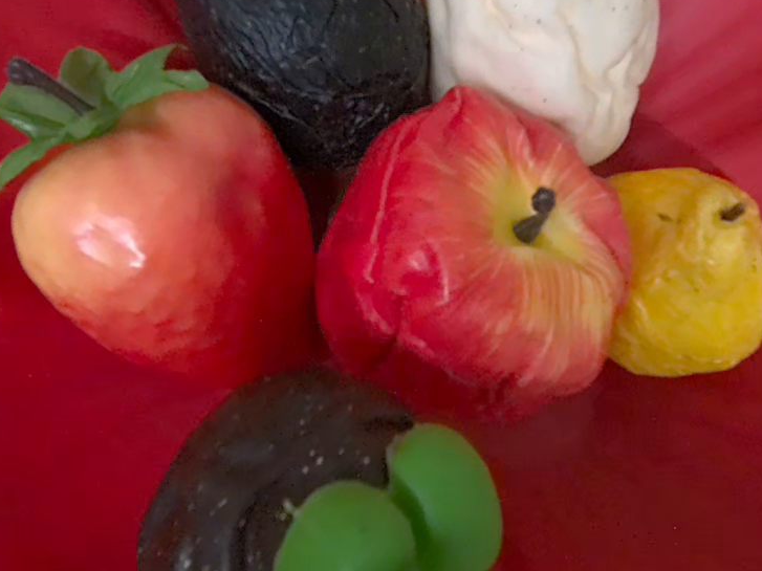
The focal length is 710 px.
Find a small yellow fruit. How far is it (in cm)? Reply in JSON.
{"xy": [695, 270], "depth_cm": 16.8}
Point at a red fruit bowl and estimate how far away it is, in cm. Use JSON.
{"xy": [722, 543], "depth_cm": 17.9}
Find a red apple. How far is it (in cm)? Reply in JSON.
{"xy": [471, 258], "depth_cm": 14.0}
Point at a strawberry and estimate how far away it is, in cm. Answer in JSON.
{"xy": [156, 225], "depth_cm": 13.4}
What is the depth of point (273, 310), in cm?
16.0
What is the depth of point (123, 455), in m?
0.160
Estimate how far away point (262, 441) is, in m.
0.114
